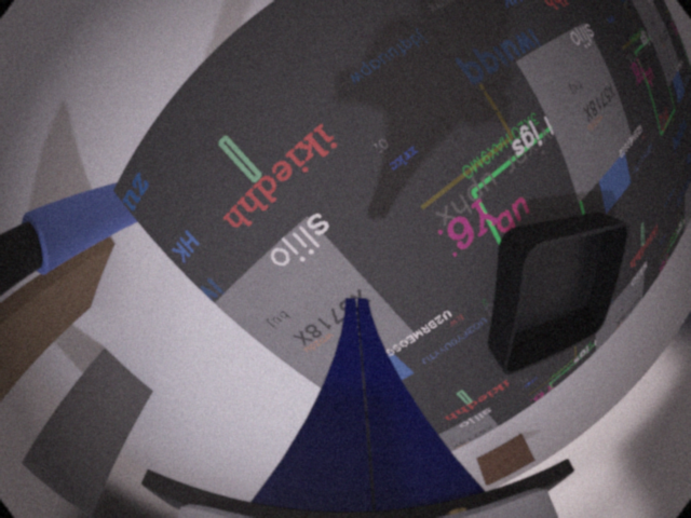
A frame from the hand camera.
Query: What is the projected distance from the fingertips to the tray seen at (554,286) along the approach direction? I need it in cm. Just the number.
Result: 6.0
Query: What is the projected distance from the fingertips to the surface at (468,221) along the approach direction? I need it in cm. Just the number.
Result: 5.9
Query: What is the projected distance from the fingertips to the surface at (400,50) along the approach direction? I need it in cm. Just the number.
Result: 5.4
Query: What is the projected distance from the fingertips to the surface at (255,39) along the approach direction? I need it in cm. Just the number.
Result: 5.2
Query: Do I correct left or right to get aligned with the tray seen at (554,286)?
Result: right
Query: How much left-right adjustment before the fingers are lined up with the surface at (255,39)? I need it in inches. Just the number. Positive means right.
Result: -2.8
